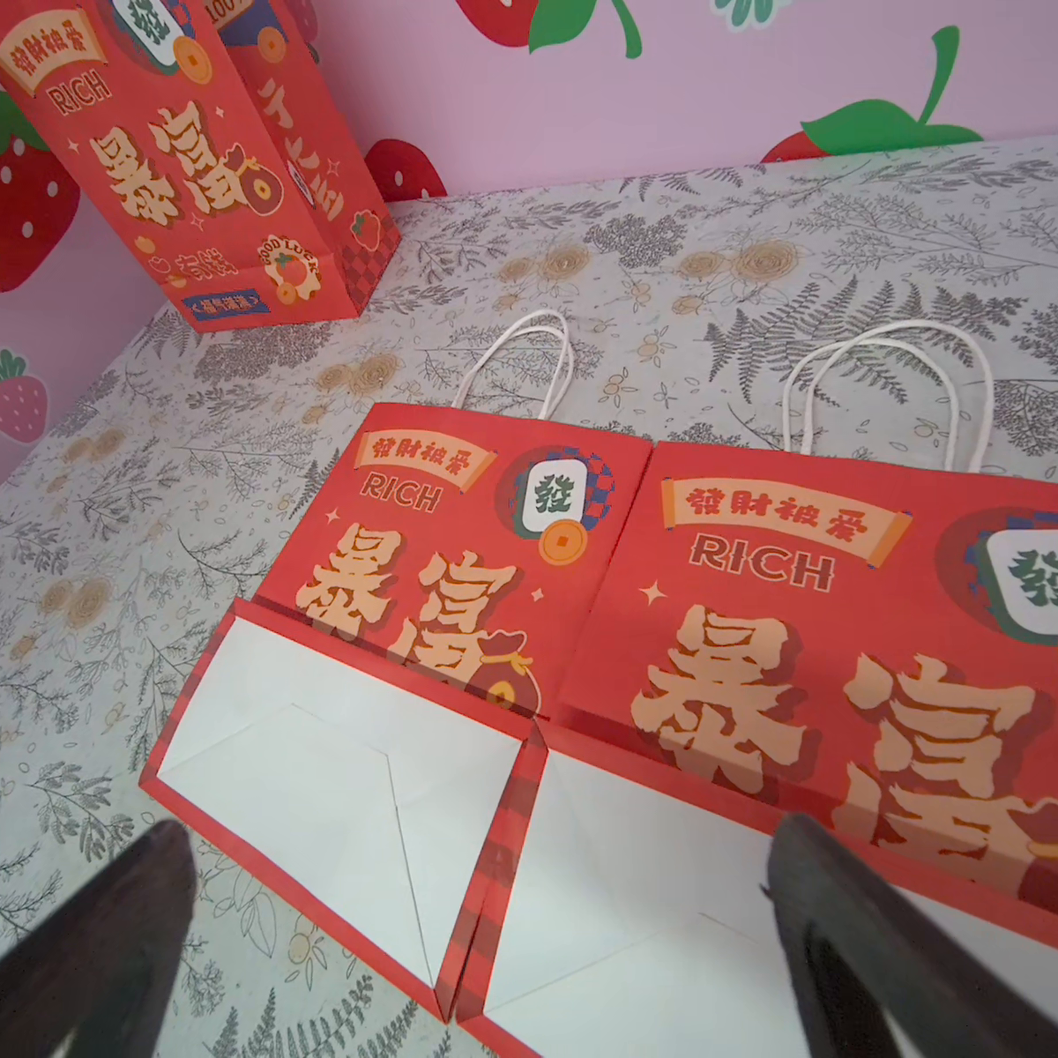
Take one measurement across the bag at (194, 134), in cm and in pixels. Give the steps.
Real span ≈ 21.4 cm
Edges: (97, 207), (308, 51)
Apparent span = √((308 - 97)² + (207 - 51)²) = 262 px
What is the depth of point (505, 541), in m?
0.33
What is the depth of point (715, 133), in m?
0.46
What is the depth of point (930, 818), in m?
0.21
